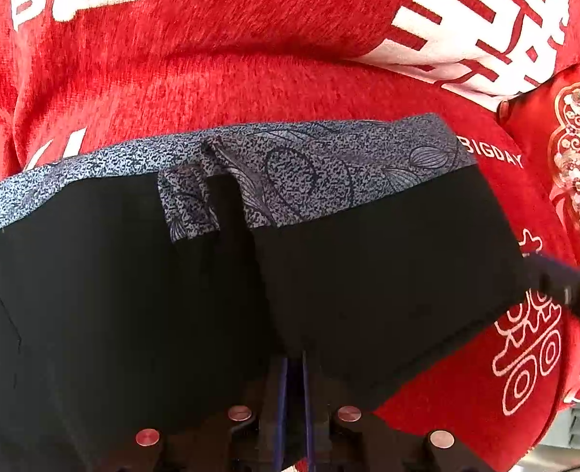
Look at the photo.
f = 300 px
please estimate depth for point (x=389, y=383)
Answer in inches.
about 5.2 inches
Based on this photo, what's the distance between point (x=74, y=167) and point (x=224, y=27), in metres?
about 0.154 metres
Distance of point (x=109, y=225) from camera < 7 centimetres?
no
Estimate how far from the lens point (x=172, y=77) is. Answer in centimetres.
about 22.3 centimetres
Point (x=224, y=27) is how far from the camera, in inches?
about 7.6 inches
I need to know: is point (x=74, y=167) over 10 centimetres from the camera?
yes
